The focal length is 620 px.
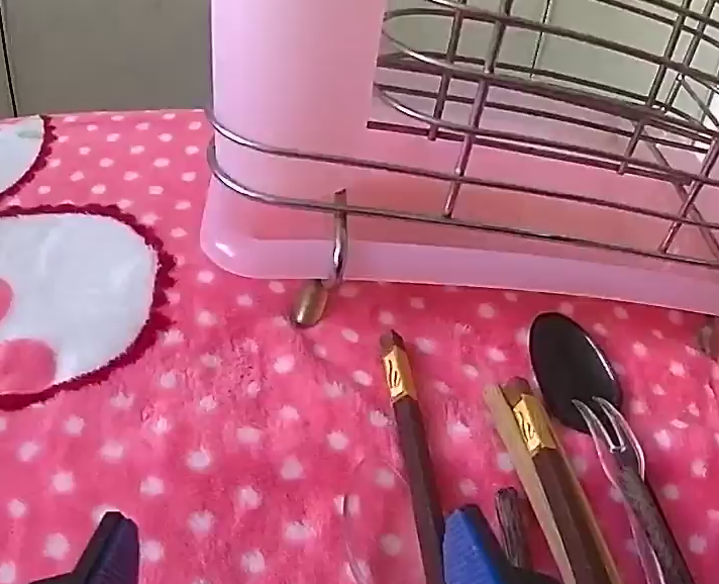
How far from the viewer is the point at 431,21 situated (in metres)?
0.858

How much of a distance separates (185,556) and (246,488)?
0.029m

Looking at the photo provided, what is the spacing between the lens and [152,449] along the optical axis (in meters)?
0.183

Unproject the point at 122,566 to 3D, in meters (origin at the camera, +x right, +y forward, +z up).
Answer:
(-0.042, 0.097, -0.049)

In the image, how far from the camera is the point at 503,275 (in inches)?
8.86

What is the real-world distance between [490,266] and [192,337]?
112mm

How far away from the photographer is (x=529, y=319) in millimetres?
255

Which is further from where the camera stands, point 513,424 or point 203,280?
point 203,280

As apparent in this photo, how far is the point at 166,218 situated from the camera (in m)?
0.271

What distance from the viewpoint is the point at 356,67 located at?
0.194 m

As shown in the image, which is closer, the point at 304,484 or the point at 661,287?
the point at 304,484

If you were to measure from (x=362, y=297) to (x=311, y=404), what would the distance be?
59mm

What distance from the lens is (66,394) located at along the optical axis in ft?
0.639

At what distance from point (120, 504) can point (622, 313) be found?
0.739ft

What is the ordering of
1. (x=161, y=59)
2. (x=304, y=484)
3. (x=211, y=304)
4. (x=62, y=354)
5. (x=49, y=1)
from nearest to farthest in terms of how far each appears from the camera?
(x=304, y=484) → (x=62, y=354) → (x=211, y=304) → (x=49, y=1) → (x=161, y=59)

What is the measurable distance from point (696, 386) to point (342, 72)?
19.5 cm

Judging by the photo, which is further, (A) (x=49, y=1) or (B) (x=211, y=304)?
(A) (x=49, y=1)

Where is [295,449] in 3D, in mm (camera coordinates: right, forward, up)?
(-20, 191, -49)

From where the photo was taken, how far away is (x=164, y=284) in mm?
239

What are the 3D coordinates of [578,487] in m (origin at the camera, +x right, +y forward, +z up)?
(0.072, 0.186, -0.061)

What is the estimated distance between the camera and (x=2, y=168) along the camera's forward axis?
0.285 m

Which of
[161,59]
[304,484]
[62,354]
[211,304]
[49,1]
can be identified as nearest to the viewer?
[304,484]

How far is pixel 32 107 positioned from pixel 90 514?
85.8 cm
